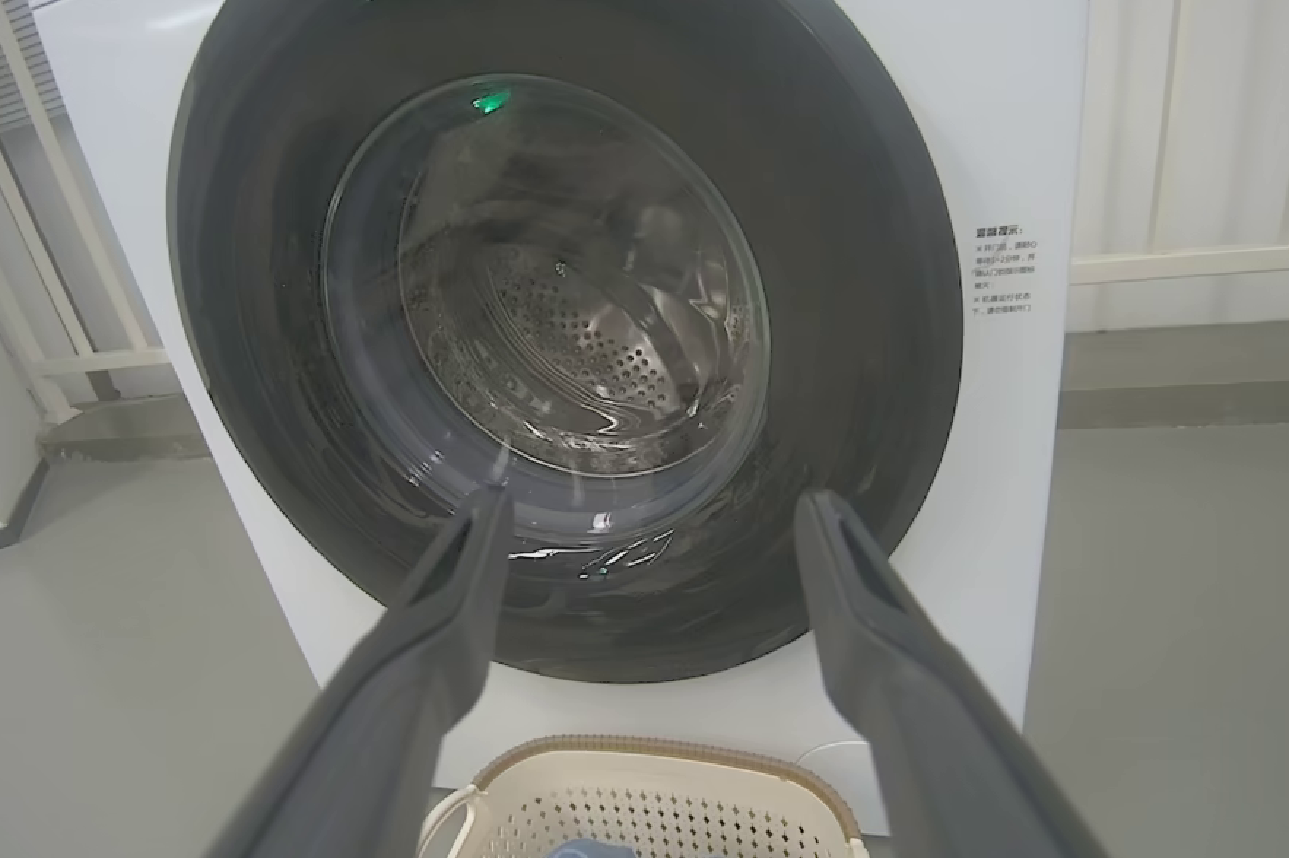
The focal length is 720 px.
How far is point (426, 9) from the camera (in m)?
0.361
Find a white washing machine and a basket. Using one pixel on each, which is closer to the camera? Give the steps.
White washing machine: pixel (578, 148), depth ~ 41.5 cm
Basket: pixel (688, 804), depth ~ 57.5 cm
Comparison: 41.5 < 57.5
Closer to the camera: white washing machine
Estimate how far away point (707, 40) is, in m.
0.325
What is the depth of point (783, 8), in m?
0.304
